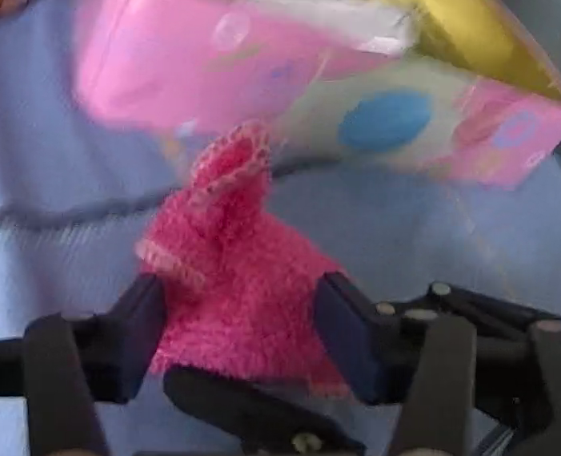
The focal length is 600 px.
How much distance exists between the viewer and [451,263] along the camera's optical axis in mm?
298

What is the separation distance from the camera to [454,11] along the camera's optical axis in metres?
0.463

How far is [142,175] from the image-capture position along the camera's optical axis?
23.6 centimetres

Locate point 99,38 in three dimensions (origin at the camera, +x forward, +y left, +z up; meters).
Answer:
(0.226, 0.073, 0.076)

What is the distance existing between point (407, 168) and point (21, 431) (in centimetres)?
24.4

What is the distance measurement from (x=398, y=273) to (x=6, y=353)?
0.679 ft

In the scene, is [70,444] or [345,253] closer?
[70,444]

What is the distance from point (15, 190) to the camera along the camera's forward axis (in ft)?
0.654

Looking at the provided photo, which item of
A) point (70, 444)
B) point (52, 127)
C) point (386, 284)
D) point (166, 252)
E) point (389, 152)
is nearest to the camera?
point (70, 444)

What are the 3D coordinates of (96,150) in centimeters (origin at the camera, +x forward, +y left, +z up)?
(23.1, 7.4, 3.0)

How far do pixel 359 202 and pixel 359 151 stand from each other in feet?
0.093

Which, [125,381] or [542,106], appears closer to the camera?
[125,381]

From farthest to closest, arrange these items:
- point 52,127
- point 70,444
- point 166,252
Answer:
point 52,127 > point 166,252 > point 70,444

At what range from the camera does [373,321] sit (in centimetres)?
11.8

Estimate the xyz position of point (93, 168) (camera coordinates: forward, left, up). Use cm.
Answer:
(22.5, 7.3, 2.2)

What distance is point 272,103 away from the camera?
10.23 inches

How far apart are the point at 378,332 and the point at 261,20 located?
0.149 m

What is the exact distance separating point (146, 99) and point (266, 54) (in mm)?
54

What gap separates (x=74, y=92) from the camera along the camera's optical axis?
24.5 cm

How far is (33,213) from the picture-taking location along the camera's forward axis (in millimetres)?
198

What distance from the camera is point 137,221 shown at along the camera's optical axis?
0.220 m

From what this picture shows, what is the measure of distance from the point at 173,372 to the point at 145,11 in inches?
5.12

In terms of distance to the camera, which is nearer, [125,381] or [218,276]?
[125,381]
